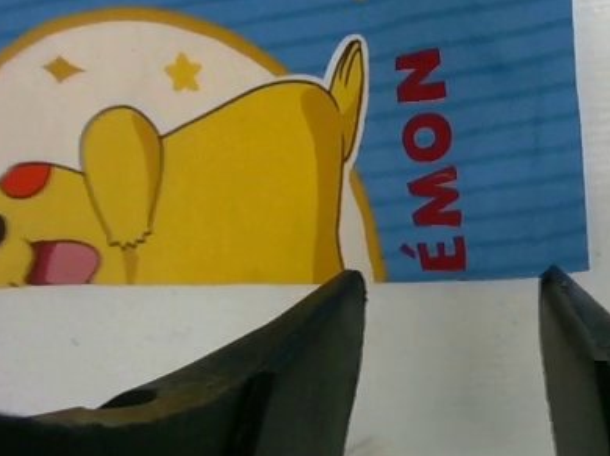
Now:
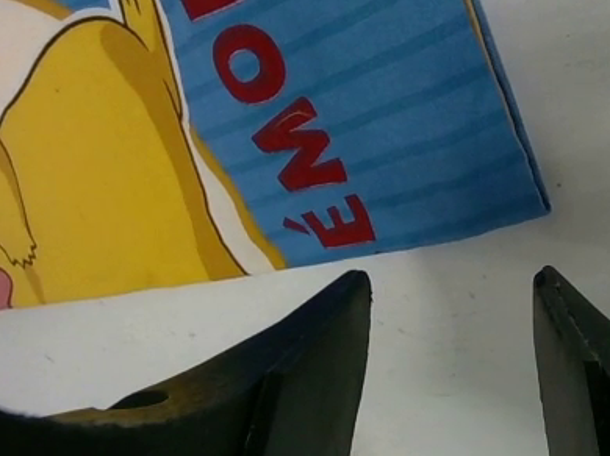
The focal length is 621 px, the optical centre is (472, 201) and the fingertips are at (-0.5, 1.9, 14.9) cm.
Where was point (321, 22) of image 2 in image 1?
[487, 125]
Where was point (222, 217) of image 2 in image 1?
[348, 236]
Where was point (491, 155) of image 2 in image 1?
[564, 226]
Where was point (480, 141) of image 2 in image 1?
[559, 217]
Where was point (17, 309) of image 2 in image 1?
[96, 286]
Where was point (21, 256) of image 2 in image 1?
[126, 240]
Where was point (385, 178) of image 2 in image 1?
[485, 229]
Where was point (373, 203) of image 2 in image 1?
[471, 245]
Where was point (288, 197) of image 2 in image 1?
[413, 229]
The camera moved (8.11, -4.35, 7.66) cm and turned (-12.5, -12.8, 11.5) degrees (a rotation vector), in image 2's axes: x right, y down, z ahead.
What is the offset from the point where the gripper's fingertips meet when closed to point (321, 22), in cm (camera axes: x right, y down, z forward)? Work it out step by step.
In image 1: (487, 125)
Lens distortion: small
Corrected for the turn = (487, 125) rotated by (12.5, 12.8, -11.5) degrees = (602, -39)
Parallax in x = 602 - 321 = 281 px
Pixels from centre = 602 - 472 = 130 px
Depth = (focal length × move right - pixels from centre × move ahead) / parallax = (621 × 8.11 - 130 × 7.66) / 281 = (5036.31 - 995.8) / 281 = 4040.51 / 281 = 14.4 cm
Right of the camera = (x - centre x) × depth / focal length = (321 - 472) × 14.4 / 621 = -3.5 cm
Down from the camera = (y - centre y) × depth / focal length = (22 - 201) × 14.4 / 621 = -4.2 cm
Offset = (right, down, depth) - fingertips = (-3.5, -4.2, 14.4) - (-0.5, 1.9, 14.9) = (-3.0, -6.1, -0.5) cm
Between the fingers? no
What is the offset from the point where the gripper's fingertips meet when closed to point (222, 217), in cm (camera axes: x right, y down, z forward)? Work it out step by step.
In image 1: (348, 236)
Lens distortion: small
Corrected for the turn = (348, 236) rotated by (12.5, 12.8, -11.5) degrees = (483, 111)
Parallax in x = 483 - 222 = 261 px
Pixels from centre = 483 - 472 = 11 px
Depth = (focal length × move right - pixels from centre × move ahead) / parallax = (621 × 8.11 - 11 × 7.66) / 261 = (5036.31 - 84.26) / 261 = 4952.05 / 261 = 19.0 cm
Right of the camera = (x - centre x) × depth / focal length = (222 - 472) × 19.0 / 621 = -7.6 cm
Down from the camera = (y - centre y) × depth / focal length = (217 - 201) × 19.0 / 621 = 0.5 cm
Offset = (right, down, depth) - fingertips = (-7.6, 0.5, 19.0) - (-0.5, 1.9, 14.9) = (-7.1, -1.4, 4.1) cm
Between the fingers? no
